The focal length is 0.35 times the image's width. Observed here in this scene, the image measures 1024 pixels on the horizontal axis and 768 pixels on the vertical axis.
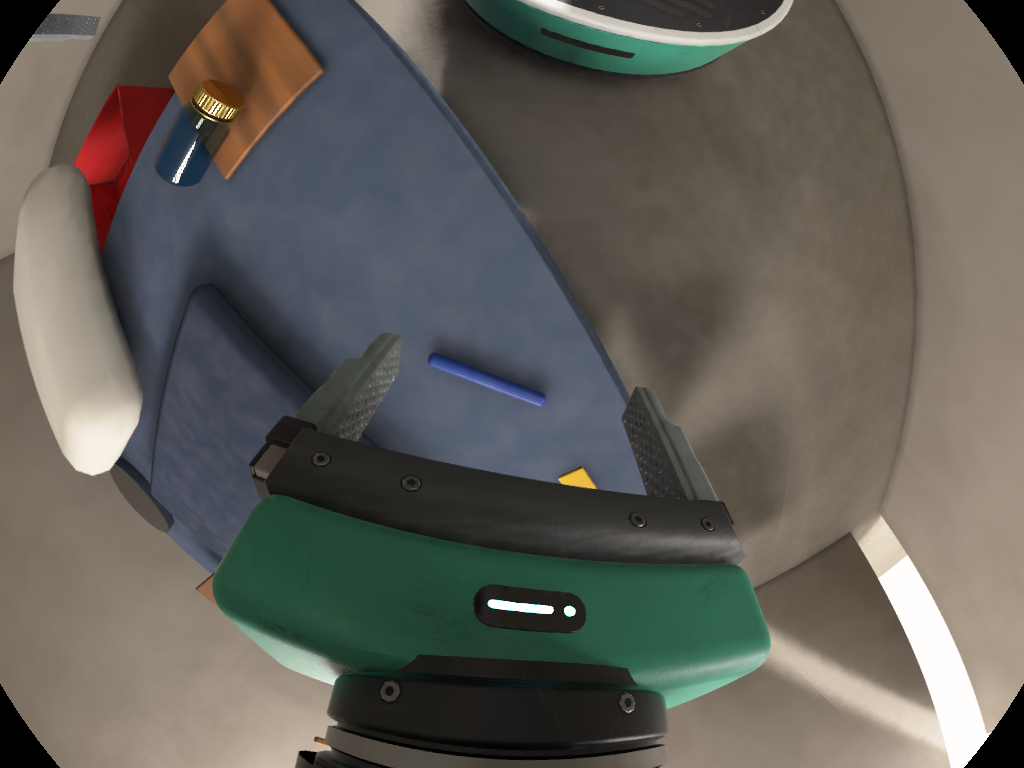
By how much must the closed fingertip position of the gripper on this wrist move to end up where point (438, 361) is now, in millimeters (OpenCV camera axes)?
(-75, -20, 184)

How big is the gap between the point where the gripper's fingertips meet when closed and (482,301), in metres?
0.18

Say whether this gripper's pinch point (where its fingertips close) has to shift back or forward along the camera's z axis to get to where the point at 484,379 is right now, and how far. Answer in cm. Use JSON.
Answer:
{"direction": "forward", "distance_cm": 19.3}

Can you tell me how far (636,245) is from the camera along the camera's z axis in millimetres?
665

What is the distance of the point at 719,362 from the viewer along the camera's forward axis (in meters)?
0.79

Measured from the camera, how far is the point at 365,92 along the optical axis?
0.750ft

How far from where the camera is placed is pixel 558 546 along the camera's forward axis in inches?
2.52

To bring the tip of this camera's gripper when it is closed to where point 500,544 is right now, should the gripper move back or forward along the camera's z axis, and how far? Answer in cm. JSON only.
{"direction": "back", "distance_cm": 10.3}

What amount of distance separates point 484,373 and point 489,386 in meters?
0.01

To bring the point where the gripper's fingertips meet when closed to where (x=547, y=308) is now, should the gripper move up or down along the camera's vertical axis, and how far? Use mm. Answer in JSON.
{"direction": "up", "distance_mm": 69}

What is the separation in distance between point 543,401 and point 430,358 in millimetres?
123

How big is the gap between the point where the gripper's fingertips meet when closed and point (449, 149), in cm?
23.0

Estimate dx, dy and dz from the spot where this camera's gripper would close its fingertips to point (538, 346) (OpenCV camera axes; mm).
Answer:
(24, -35, 188)

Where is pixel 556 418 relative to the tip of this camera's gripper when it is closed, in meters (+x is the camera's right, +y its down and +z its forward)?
(0.047, 0.041, 0.230)

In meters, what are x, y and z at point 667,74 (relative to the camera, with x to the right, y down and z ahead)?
(0.270, -0.538, 0.414)

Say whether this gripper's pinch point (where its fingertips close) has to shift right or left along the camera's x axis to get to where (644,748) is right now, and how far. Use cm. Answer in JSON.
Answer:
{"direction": "right", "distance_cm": 1.6}

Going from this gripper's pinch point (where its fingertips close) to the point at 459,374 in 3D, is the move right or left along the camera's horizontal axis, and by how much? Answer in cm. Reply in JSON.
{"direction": "left", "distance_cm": 5.5}

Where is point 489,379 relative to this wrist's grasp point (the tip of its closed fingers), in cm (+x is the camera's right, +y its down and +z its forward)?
(-2.5, -0.2, 19.3)

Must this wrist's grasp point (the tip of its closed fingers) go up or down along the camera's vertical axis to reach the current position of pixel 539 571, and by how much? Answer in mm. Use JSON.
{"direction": "down", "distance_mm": 36}
